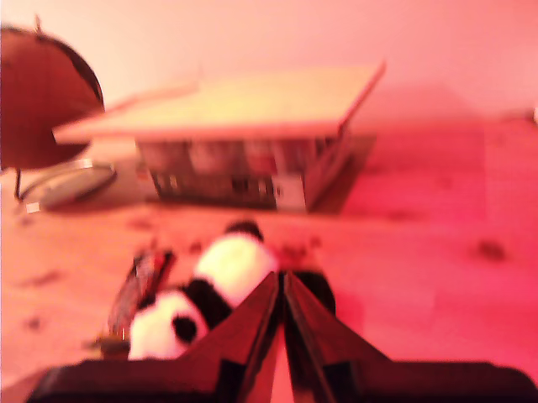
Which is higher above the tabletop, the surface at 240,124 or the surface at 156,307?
The surface at 240,124 is higher.
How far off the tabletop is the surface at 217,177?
Its height is 0.05 m.
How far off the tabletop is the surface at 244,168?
Its height is 0.06 m.
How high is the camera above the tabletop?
It's 0.27 m up.
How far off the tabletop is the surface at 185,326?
Its height is 0.05 m.
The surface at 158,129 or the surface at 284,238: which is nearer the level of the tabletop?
The surface at 284,238 is lower.
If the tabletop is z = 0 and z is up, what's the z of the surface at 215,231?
Its height is 0.00 m.
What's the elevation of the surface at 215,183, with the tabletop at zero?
Its height is 0.04 m.
